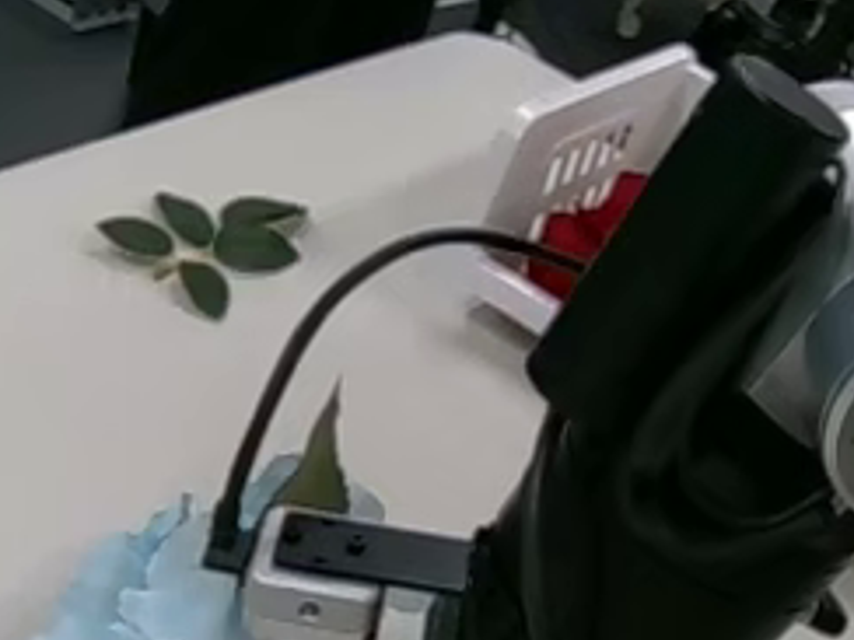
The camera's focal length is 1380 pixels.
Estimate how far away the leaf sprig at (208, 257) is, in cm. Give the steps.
Real span ≈ 10.9 cm
Edges: (116, 254), (297, 261)
Apparent span = √((297 − 116)² + (261 − 254)²) = 181 px
Distance from the camera = focal length × real span / apparent span = 1380 × 10.9 / 181 = 83.1 cm
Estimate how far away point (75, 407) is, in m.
0.67
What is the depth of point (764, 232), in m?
0.31
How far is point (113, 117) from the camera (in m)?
2.51
